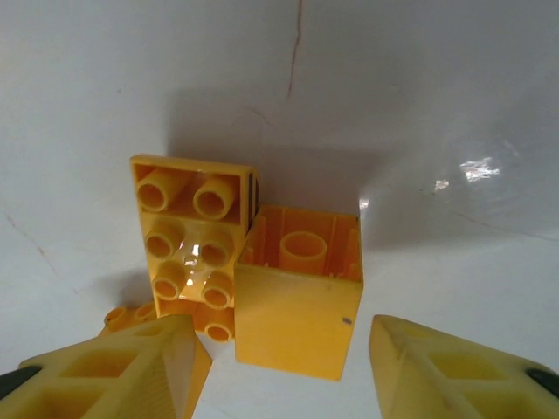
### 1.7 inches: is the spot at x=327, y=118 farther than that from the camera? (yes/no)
yes

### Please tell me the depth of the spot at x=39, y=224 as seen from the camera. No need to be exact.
13 centimetres

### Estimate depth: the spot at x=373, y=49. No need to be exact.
8 centimetres

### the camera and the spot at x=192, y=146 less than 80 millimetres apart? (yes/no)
no

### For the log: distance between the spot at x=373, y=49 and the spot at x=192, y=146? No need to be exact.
6 centimetres

